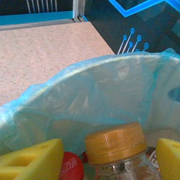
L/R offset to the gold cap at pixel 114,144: Right: 0.003 m
